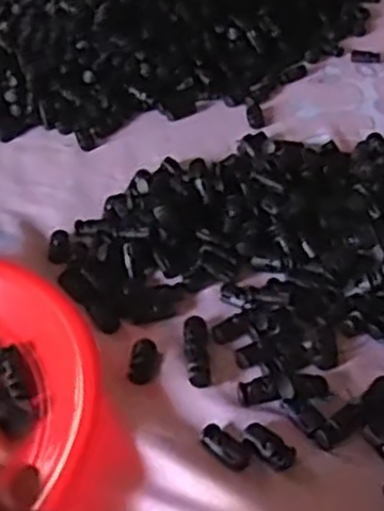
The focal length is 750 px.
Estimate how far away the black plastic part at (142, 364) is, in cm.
43.5
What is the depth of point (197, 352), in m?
0.433
